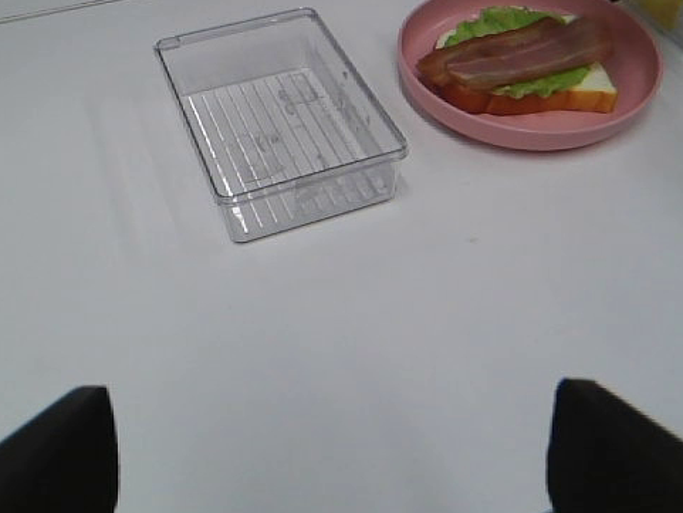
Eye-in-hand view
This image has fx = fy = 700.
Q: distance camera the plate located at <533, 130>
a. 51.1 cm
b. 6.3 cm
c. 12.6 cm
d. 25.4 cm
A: a
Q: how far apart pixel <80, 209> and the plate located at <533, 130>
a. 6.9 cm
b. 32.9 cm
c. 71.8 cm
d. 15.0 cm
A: b
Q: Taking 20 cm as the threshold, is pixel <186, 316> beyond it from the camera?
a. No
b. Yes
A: b
